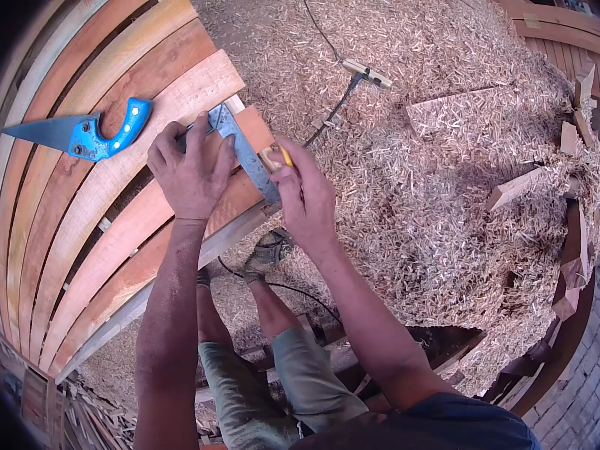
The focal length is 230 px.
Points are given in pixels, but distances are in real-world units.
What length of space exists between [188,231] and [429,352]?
0.79 metres

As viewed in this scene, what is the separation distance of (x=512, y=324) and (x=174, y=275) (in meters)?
0.91

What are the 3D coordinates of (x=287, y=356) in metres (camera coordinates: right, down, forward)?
(-0.037, 0.336, 0.524)

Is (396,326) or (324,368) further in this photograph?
(324,368)

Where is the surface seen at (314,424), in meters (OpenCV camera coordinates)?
(0.022, 0.459, 0.381)

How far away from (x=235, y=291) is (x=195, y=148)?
0.83 m

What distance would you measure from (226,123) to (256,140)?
55 millimetres

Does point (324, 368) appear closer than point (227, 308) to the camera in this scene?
Yes

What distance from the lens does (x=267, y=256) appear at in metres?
0.81

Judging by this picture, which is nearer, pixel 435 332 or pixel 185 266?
pixel 185 266

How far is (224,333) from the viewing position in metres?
0.65

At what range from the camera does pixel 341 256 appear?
31.8 cm

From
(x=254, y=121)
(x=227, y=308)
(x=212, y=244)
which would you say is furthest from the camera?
(x=227, y=308)

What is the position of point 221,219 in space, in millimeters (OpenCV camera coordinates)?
(-151, -10, 428)

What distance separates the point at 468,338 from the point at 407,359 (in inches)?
19.35

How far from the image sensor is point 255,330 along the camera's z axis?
101.6cm

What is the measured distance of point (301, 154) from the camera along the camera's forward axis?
280mm

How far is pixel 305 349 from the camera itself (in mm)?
530

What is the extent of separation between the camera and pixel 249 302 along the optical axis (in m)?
1.02

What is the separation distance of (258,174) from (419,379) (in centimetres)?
40.2

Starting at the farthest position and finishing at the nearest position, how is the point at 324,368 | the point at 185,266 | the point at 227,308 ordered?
the point at 227,308
the point at 324,368
the point at 185,266

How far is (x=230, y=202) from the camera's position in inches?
16.60

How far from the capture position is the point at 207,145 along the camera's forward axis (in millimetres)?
311
